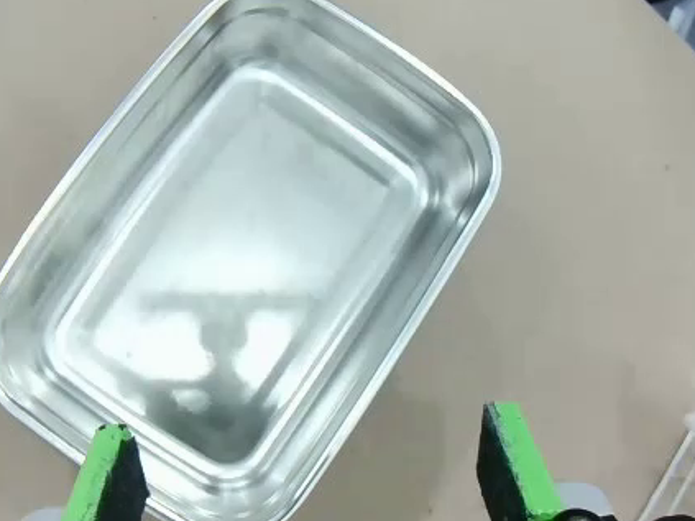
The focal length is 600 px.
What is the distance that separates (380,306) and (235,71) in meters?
0.123

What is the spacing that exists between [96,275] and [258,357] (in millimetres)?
77

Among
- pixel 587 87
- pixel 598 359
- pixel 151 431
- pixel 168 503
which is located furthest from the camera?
pixel 587 87

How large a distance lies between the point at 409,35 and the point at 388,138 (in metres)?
0.059

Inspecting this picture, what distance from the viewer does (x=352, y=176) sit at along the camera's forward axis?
0.265 metres

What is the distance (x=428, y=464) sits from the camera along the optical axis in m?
0.256

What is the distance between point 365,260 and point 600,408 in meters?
0.142

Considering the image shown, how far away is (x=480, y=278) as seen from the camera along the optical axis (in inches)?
10.77

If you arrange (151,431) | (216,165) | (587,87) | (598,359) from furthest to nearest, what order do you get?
(587,87), (598,359), (216,165), (151,431)

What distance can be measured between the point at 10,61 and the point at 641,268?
334 mm

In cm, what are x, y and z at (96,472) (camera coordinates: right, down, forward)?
(-5.1, 4.3, 10.9)

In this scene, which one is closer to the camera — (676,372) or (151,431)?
(151,431)

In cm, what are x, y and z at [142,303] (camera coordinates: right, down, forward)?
(-8.5, 1.7, 23.8)

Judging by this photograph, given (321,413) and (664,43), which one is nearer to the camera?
(321,413)

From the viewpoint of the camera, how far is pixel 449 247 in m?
0.234

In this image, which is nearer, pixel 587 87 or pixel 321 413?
pixel 321 413

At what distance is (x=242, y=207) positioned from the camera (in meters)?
0.252

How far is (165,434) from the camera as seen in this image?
0.759ft

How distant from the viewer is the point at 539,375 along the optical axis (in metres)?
0.274

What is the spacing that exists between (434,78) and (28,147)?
17.8 centimetres

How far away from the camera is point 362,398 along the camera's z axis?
0.206 meters

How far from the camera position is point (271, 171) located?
25.7 centimetres

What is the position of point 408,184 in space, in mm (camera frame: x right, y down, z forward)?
(28, -34, 271)
